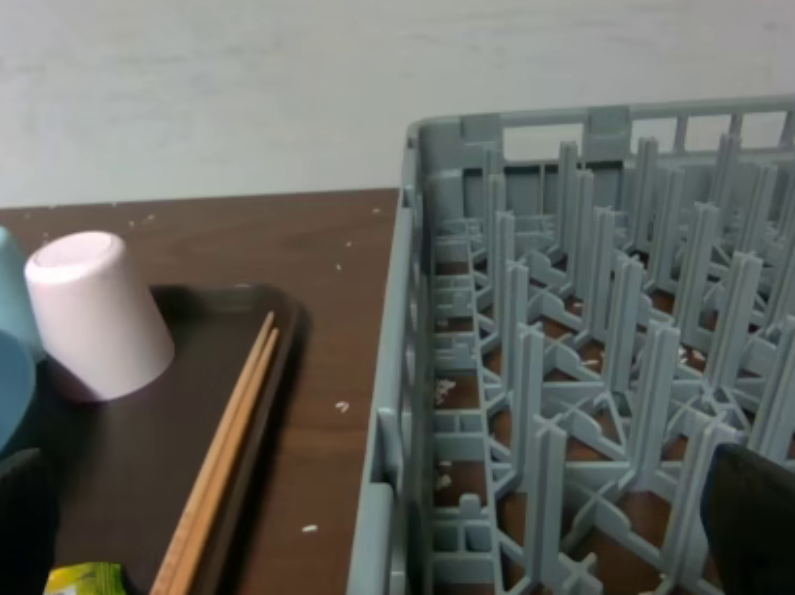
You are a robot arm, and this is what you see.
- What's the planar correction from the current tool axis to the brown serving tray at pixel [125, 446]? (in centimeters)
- 14.3 centimeters left and 15.7 centimeters down
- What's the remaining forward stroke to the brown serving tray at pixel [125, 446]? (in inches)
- 7.8 inches
